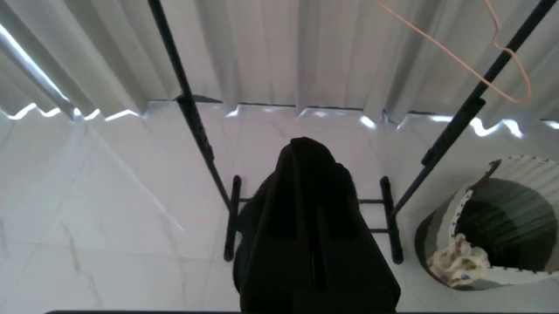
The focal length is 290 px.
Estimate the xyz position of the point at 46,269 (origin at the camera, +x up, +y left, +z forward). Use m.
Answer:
(-0.465, 0.980, 1.182)

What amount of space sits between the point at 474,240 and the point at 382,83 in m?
0.810

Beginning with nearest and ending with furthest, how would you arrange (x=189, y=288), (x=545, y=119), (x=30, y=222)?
(x=189, y=288) → (x=30, y=222) → (x=545, y=119)

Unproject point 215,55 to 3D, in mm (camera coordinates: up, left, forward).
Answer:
(490, 298, 1333)

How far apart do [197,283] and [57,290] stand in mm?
572

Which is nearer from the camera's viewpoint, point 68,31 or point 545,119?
point 68,31

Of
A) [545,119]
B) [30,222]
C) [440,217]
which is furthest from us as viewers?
[545,119]

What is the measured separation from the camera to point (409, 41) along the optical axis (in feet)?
3.939

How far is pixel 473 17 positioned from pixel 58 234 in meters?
1.979

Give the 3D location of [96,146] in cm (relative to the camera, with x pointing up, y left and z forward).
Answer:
(7.0, 98.3, 151.6)

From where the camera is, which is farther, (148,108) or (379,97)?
(148,108)

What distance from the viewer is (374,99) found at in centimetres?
148.6

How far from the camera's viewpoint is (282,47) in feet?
4.364

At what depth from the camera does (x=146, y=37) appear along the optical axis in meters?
1.322

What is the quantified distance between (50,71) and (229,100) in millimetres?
855

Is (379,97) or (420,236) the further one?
(379,97)

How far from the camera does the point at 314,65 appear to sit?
1425mm

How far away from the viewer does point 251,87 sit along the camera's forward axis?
5.173ft

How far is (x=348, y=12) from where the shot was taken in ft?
3.837

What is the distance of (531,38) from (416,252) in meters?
0.988

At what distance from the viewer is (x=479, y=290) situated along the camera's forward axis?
1.101 metres

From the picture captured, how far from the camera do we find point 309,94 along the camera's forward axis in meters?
1.563

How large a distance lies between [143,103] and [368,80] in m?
1.249
